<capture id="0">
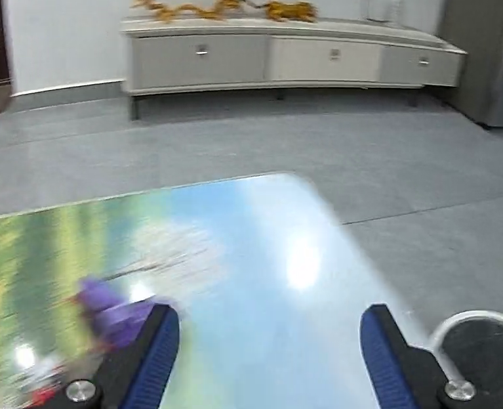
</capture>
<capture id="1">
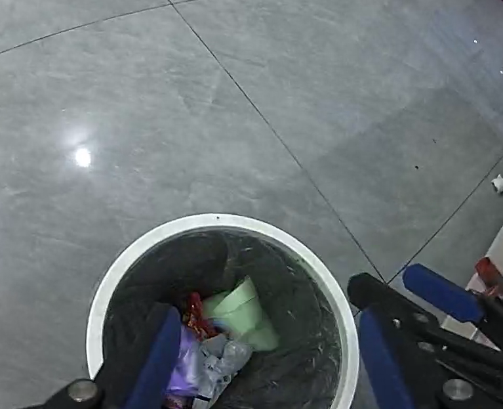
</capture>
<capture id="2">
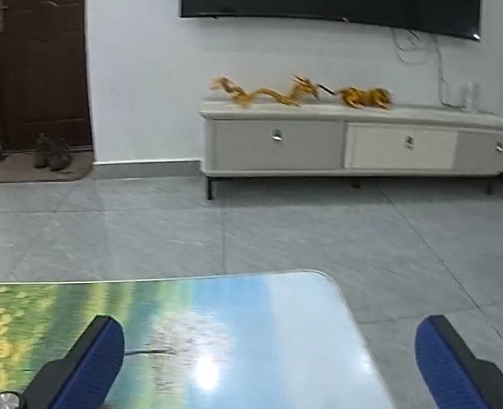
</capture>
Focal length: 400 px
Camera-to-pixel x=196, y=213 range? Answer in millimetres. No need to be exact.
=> 1748
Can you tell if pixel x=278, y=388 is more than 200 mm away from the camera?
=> Yes.
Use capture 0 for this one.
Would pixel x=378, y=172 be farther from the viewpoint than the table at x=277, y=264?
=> Yes.
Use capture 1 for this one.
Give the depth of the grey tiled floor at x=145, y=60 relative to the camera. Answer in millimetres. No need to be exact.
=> 788
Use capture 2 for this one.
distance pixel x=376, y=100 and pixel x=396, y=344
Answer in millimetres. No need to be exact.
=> 1256
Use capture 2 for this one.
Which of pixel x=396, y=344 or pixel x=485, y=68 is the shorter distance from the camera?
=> pixel x=396, y=344
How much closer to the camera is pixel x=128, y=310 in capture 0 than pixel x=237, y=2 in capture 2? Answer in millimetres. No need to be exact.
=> 1408
